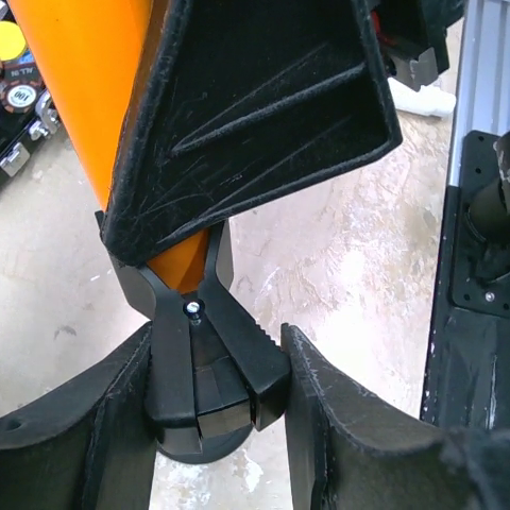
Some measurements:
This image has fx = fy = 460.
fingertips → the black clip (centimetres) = 3.0
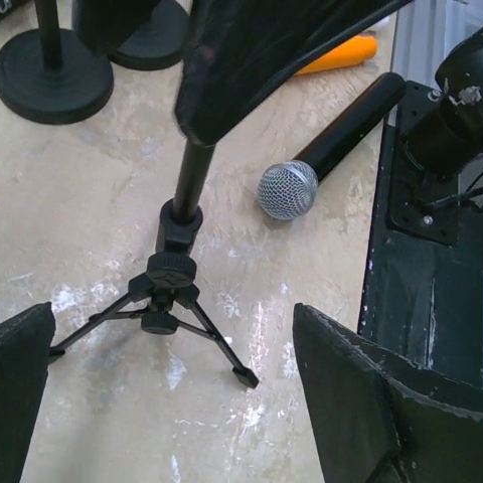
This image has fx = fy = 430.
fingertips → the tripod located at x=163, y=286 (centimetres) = 8.2
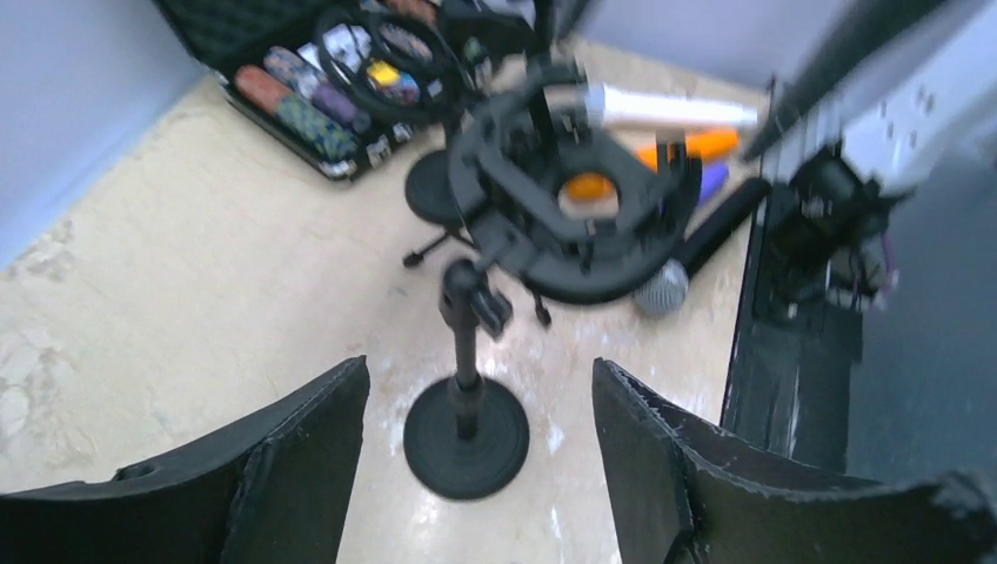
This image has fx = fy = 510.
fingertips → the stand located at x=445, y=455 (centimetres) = 30.5
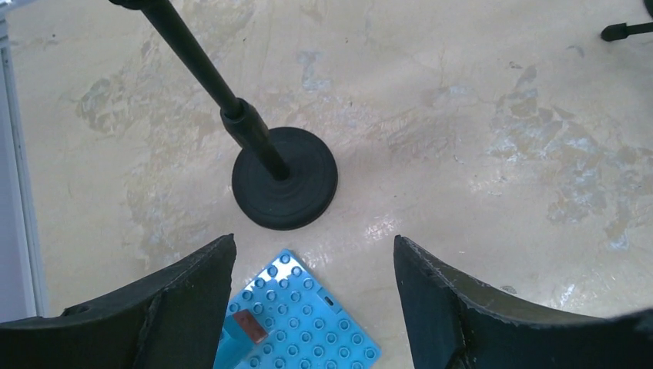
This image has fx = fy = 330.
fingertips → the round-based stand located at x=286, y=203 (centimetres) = 18.4
